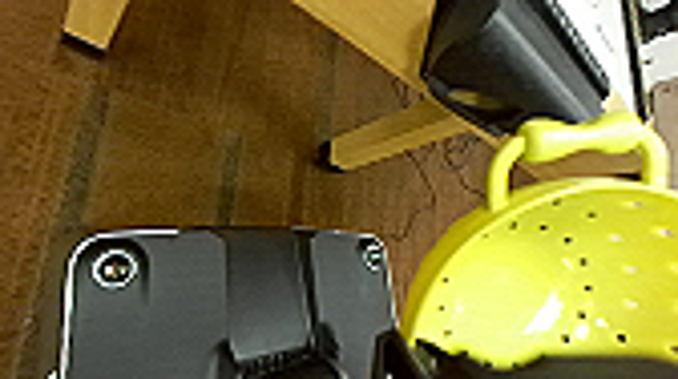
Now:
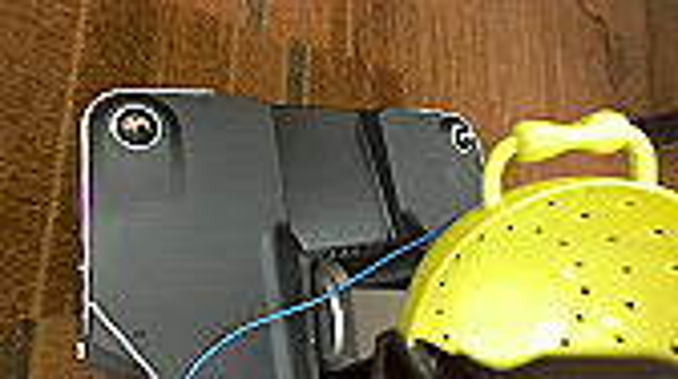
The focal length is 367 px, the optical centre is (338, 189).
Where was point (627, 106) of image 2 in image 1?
hidden
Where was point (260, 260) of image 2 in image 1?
[202, 376]
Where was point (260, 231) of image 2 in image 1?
[204, 350]
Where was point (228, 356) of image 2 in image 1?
out of view
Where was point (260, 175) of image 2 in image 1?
[209, 301]
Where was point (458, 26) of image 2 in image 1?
hidden
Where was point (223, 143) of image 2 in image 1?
[183, 275]
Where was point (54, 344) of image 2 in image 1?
out of view
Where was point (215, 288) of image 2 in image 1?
out of view
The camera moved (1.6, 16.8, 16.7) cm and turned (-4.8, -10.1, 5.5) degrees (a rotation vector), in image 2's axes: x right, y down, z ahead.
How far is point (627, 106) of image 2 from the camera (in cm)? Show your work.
In image 1: hidden, so can't triangulate
Depth by eye ≈ 166.0 cm
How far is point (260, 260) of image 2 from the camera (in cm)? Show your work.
In image 1: (202, 376)
Lens distortion: small
Without the rotation = (202, 376) rotated by (4.8, 10.1, -5.5) degrees = (291, 340)
Disparity in y = 340 − 260 = 80 px
Pixels from centre = 340 − 189 = 151 px
Depth = (focal length × move down − pixels from centre × move ahead) / disparity = (367 × 16.8 − 151 × 16.7) / 80 = (6165.6 − 2521.7) / 80 = 3643.9 / 80 = 45.5 cm
